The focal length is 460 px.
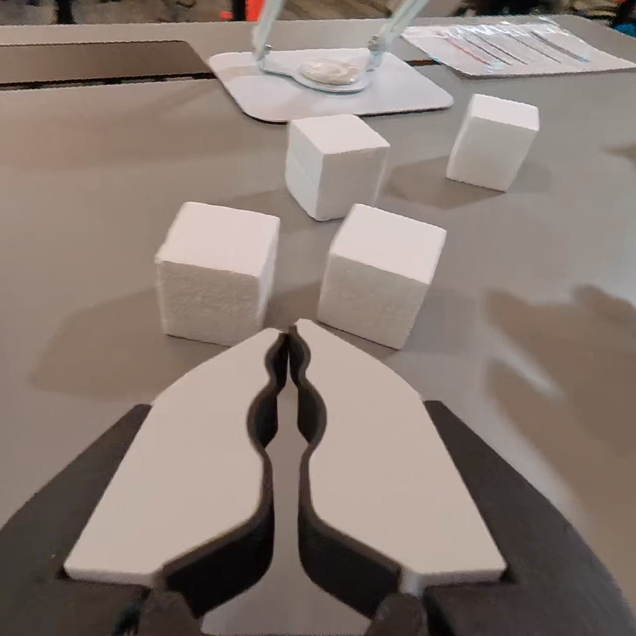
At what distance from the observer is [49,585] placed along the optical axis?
5.7 centimetres

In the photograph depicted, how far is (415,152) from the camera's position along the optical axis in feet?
1.38

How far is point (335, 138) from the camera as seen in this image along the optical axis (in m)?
0.31

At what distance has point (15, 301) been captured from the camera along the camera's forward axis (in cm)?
23.6

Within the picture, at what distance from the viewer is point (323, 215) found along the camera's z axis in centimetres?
32.3

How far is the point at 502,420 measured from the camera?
0.740 feet

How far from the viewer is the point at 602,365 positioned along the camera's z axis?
0.26 m

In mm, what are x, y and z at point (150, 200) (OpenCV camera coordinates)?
(-117, -78, 319)

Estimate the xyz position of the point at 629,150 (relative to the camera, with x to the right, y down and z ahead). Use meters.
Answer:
(0.297, -0.157, 0.481)

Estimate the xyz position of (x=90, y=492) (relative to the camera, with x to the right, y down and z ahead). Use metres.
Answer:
(-0.037, 0.029, 0.070)

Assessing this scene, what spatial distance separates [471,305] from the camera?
0.28 m

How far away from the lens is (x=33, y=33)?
0.51 m
